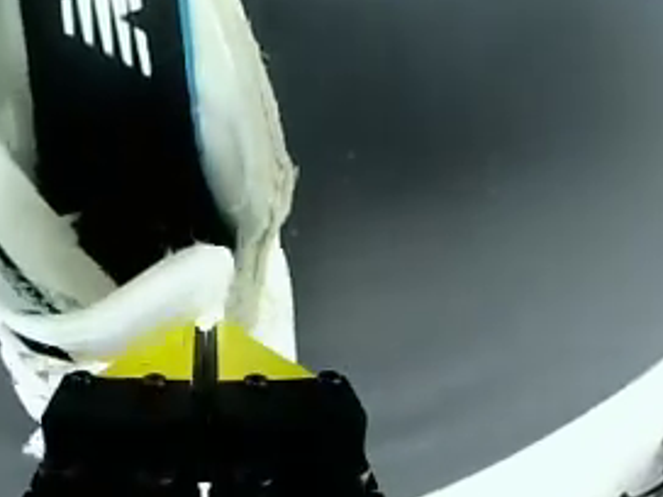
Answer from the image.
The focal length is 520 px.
If I'm looking through this camera, how far away is pixel (254, 25)? Answer in a sentence. Pixel (254, 25) lies at roughly 19.1 cm from the camera.
If I'm looking through this camera, how far away is pixel (325, 93)? Answer in a sentence. Pixel (325, 93) lies at roughly 21.1 cm from the camera.
If I'm looking through this camera, how far away is pixel (586, 308)? Answer in a sentence. Pixel (586, 308) lies at roughly 33.1 cm from the camera.
If I'm looking through this camera, how far away is pixel (449, 395)? Answer in a sentence. Pixel (449, 395) lies at roughly 30.8 cm from the camera.
If I'm looking through this camera, how far away is pixel (400, 271)? Answer in a sentence. Pixel (400, 271) lies at roughly 25.8 cm from the camera.
If I'm looking through this camera, how far away is pixel (576, 64)? Answer in a sentence. Pixel (576, 64) lies at roughly 25.7 cm from the camera.
